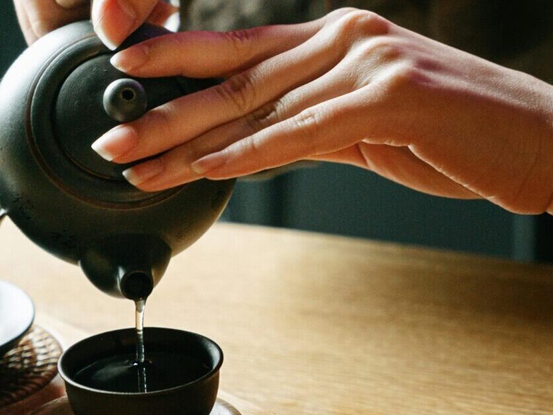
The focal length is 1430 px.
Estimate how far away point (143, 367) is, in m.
0.595
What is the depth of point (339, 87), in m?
0.609
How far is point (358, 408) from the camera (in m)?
0.667
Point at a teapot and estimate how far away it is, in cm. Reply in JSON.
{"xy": [76, 174], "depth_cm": 57.4}
